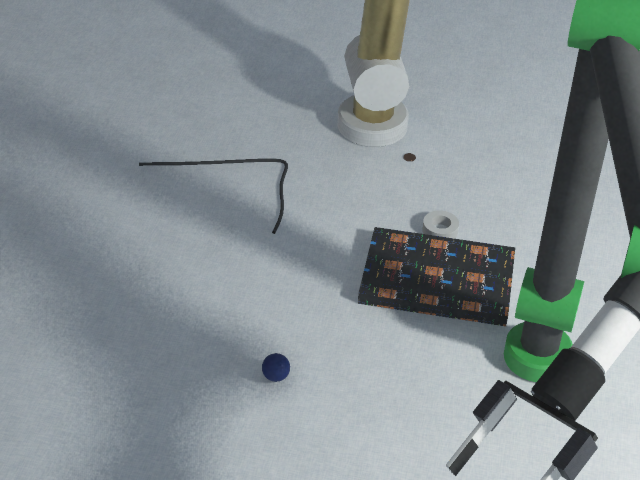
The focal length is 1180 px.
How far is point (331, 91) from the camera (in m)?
2.19
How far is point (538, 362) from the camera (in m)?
1.65
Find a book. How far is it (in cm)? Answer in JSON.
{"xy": [438, 276], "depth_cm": 179.3}
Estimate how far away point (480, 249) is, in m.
1.84
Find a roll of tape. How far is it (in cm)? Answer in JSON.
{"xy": [442, 220], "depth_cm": 191.1}
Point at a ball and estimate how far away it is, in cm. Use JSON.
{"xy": [275, 367], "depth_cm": 163.2}
